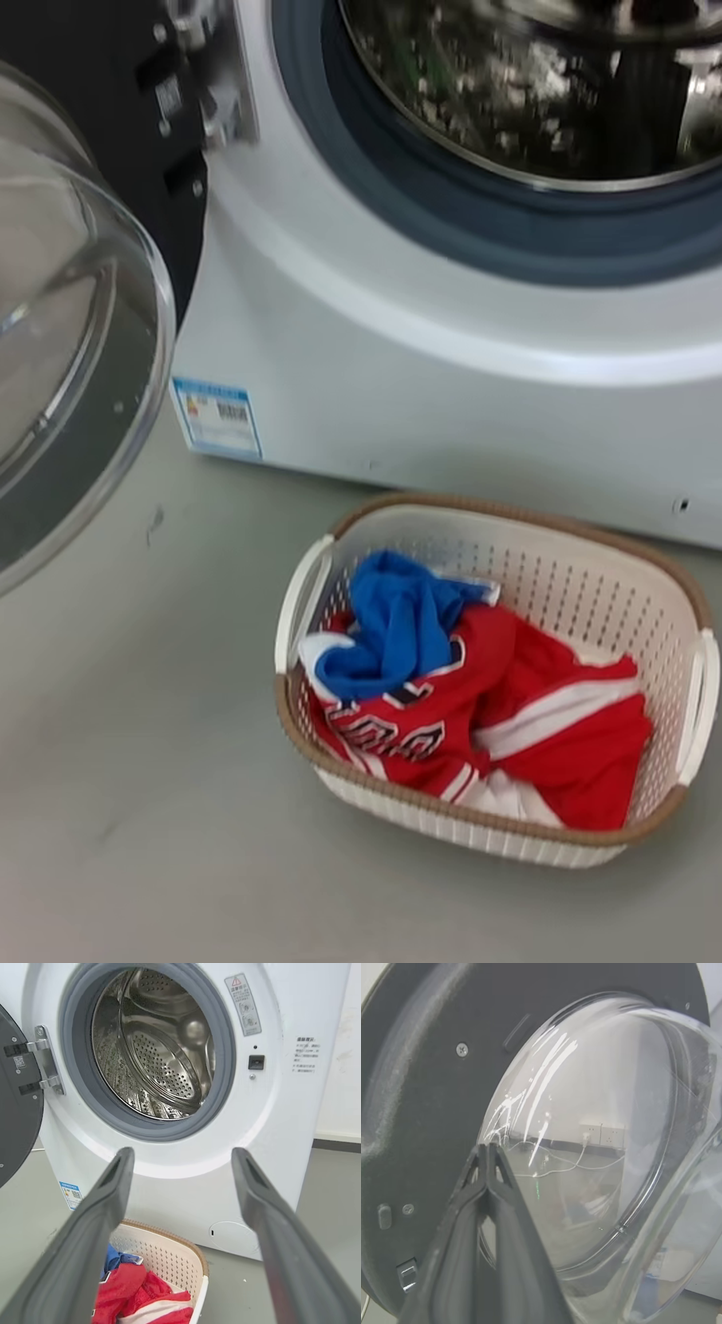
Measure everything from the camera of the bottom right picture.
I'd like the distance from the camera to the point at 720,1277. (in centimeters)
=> 56.0 centimeters
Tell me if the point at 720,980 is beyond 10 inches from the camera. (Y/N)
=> Y
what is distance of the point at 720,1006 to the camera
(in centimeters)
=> 37.5 centimeters
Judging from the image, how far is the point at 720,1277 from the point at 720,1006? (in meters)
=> 0.509 meters
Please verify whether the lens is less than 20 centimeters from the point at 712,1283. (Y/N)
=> N
